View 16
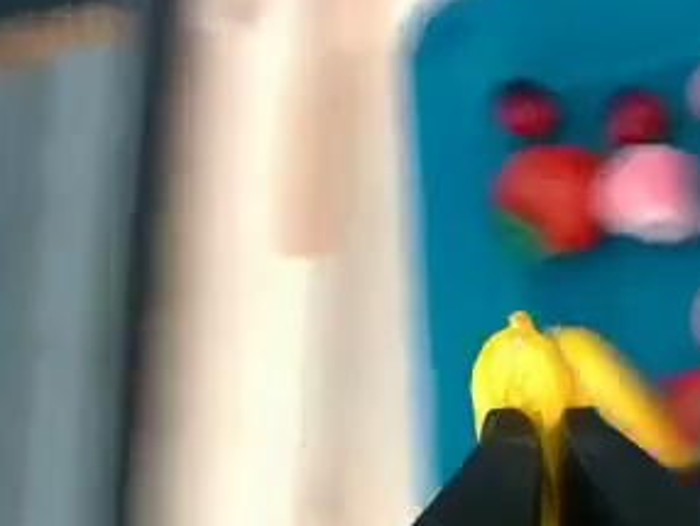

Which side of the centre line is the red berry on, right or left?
right
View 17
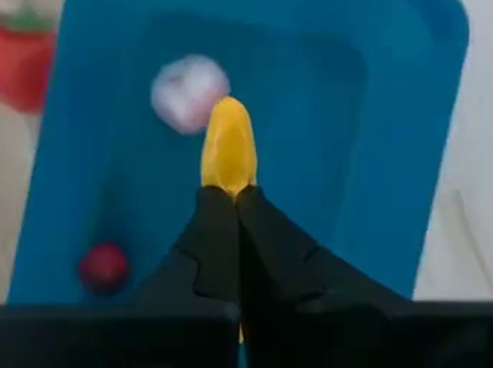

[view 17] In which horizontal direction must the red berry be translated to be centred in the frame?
right
